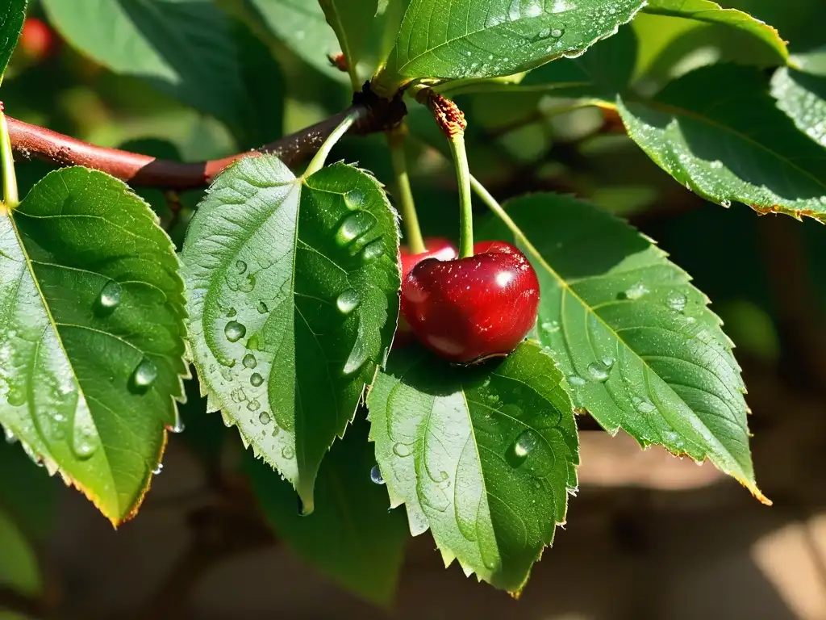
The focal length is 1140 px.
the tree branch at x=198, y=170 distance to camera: 215 mm.
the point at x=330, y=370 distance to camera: 184 mm.
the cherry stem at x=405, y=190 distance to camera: 228 mm.
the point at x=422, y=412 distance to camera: 199 mm.
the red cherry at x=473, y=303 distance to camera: 190 mm.
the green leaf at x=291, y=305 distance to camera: 187 mm.
